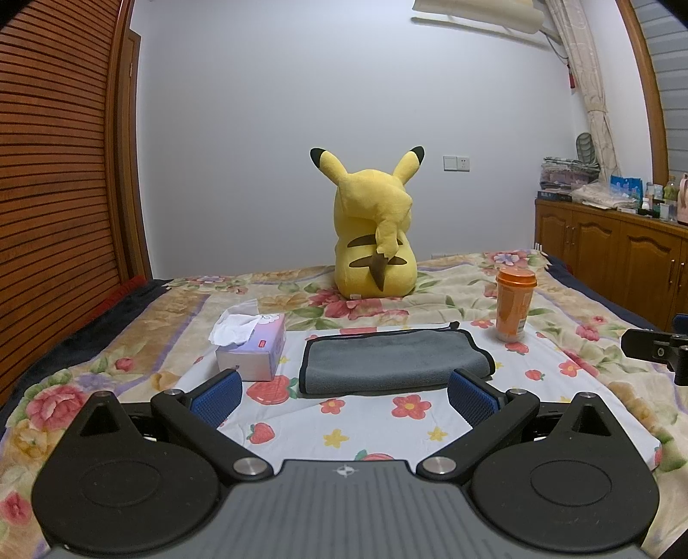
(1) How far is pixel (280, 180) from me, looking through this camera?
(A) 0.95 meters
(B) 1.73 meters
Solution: B
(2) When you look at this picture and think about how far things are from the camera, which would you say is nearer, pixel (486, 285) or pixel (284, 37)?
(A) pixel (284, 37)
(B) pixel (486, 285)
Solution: B
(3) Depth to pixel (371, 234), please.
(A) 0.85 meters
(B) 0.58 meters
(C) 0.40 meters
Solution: A
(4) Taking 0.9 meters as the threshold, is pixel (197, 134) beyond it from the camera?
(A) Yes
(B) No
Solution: A
